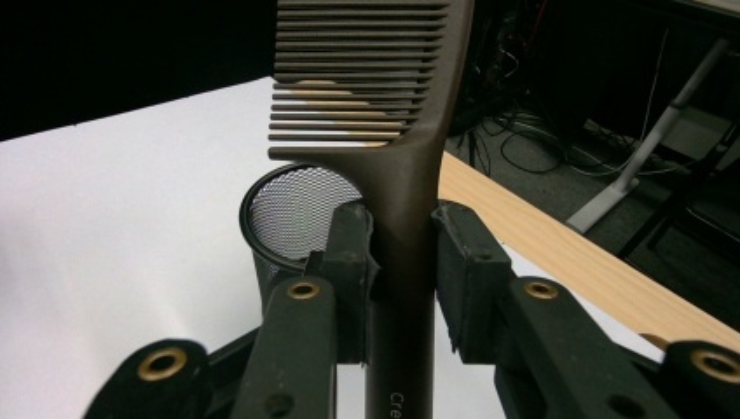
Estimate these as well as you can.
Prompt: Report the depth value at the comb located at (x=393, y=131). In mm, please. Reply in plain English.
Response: From the look of it, the comb located at (x=393, y=131) is 97 millimetres from the camera.

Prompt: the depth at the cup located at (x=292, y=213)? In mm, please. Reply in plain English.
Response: From the viewpoint of this photo, the cup located at (x=292, y=213) is 251 millimetres away.

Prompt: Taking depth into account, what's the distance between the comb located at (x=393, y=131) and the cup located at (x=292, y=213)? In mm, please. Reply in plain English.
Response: The real-world distance between the comb located at (x=393, y=131) and the cup located at (x=292, y=213) is approximately 166 millimetres.

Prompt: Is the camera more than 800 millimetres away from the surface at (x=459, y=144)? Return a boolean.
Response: True

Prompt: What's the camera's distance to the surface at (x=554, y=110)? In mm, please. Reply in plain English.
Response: From the lens, the surface at (x=554, y=110) is about 1642 millimetres away.

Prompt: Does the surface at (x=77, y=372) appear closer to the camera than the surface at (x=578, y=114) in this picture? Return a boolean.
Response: True

